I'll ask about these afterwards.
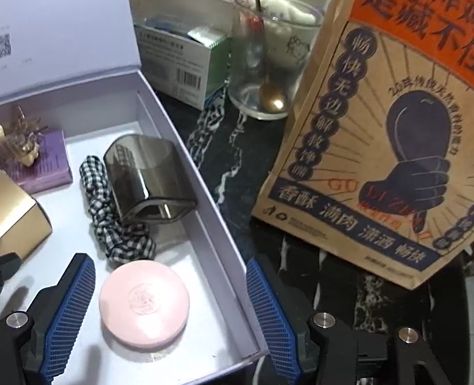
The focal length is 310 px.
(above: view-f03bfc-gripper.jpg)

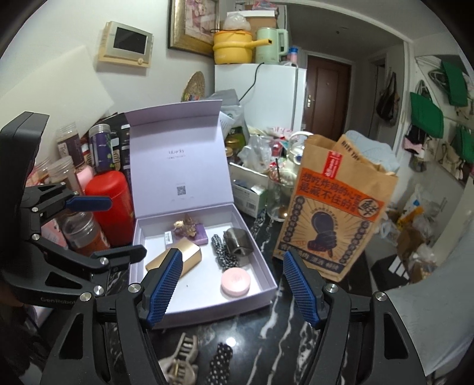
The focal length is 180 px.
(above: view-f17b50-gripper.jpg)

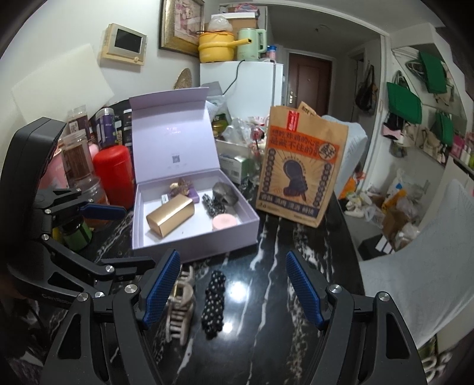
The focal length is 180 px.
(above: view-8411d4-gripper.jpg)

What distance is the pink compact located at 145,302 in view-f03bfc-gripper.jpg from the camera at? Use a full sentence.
The camera sees the pink compact located at 145,302 in view-f03bfc-gripper.jpg at a depth of 6.0 in.

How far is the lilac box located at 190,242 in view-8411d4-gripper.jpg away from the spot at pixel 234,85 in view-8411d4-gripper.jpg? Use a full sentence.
distance from the lilac box located at 190,242 in view-8411d4-gripper.jpg to the spot at pixel 234,85 in view-8411d4-gripper.jpg is roughly 39.4 in

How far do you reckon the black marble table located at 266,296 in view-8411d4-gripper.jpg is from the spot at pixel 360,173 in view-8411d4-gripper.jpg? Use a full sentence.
Measured point to point, the black marble table located at 266,296 in view-8411d4-gripper.jpg and the spot at pixel 360,173 in view-8411d4-gripper.jpg are 79.2 in apart.

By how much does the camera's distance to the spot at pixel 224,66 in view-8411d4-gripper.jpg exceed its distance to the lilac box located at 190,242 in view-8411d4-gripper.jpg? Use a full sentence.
The extra depth of the spot at pixel 224,66 in view-8411d4-gripper.jpg over the lilac box located at 190,242 in view-8411d4-gripper.jpg is 23.0 in.

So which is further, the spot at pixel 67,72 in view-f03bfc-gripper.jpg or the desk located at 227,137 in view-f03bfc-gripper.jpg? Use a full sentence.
Of the spot at pixel 67,72 in view-f03bfc-gripper.jpg and the desk located at 227,137 in view-f03bfc-gripper.jpg, the one with the larger depth is the desk located at 227,137 in view-f03bfc-gripper.jpg.

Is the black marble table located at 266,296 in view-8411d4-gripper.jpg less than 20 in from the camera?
yes

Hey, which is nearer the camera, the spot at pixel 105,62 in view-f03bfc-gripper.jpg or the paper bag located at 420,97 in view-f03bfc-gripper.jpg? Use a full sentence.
For the spot at pixel 105,62 in view-f03bfc-gripper.jpg versus the paper bag located at 420,97 in view-f03bfc-gripper.jpg, closer to the camera is the paper bag located at 420,97 in view-f03bfc-gripper.jpg.

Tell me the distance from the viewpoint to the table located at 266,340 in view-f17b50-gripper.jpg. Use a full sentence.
The table located at 266,340 in view-f17b50-gripper.jpg sits 8.6 in from the camera.

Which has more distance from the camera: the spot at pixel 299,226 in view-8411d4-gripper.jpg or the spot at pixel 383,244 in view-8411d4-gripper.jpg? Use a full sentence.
From the camera's viewpoint, the farther of the spot at pixel 383,244 in view-8411d4-gripper.jpg and the spot at pixel 299,226 in view-8411d4-gripper.jpg is the spot at pixel 383,244 in view-8411d4-gripper.jpg.

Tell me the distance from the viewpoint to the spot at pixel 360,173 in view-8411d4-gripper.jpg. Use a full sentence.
From the lens, the spot at pixel 360,173 in view-8411d4-gripper.jpg is about 65.2 in away.

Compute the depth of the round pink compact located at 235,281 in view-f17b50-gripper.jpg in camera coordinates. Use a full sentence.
The round pink compact located at 235,281 in view-f17b50-gripper.jpg appears at a camera distance of 11.2 in.

